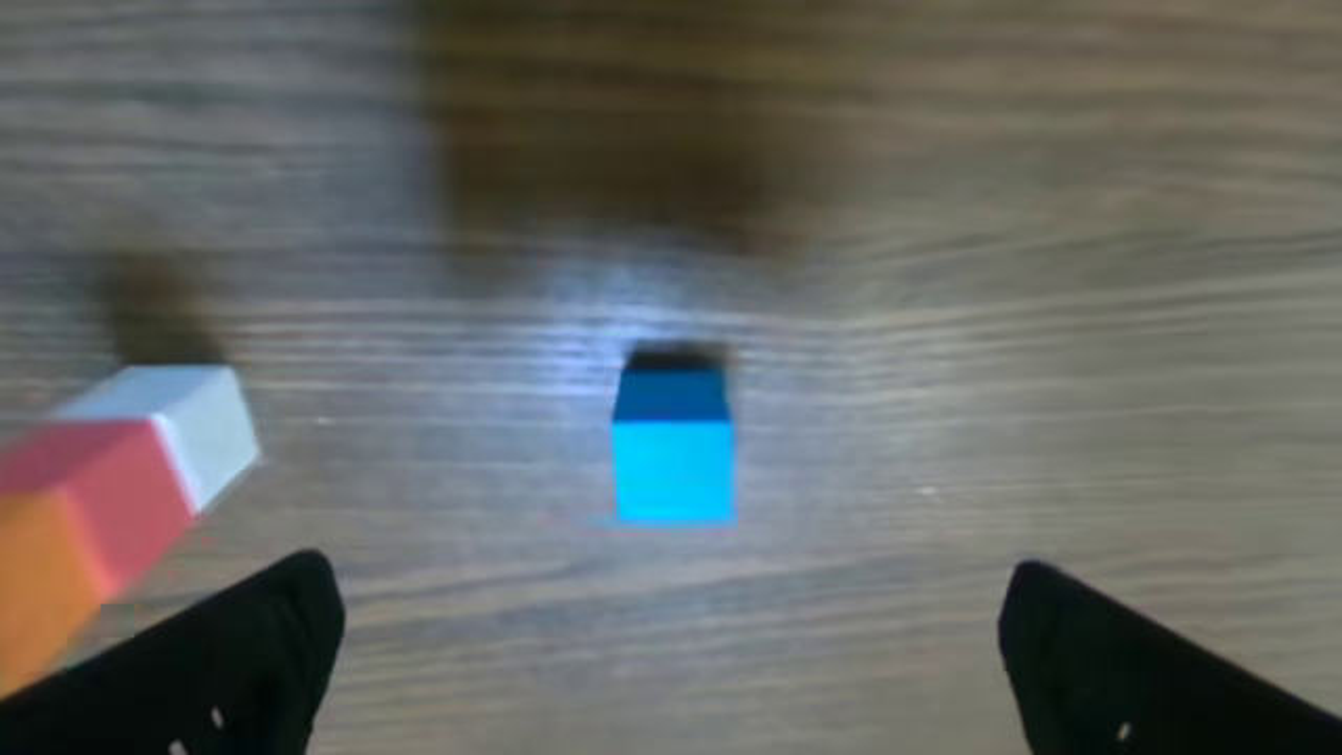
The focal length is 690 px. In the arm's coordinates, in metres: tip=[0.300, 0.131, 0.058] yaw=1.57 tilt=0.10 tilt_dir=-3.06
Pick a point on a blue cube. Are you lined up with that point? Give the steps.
Blue cube: at (674, 458)
Where the gripper would land: (675, 436)
Offset right in the picture: about 0.000 m
Offset up in the picture: about -0.005 m
Picture right, in the arm's axes = (cos(yaw), sin(yaw)) = (cos(1.57), sin(1.57)) = (0.001, 1.000)
Picture up, in the arm's axes = (-sin(yaw), cos(yaw)) = (-1.000, 0.001)
Move = offset right * picture right + offset up * picture up = 0.000 * (0.001, 1.000) + (-0.005) * (-1.000, 0.001) = (0.005, 0.000) m
Target = tip + move = (0.300, 0.131) + (0.005, 0.000) = (0.305, 0.131) m
Distance to move = sqrt(0.005^2 + 0.000^2) = 0.005 m
Lined up (within 0.02 m)? 0.005 < 0.02, so yes
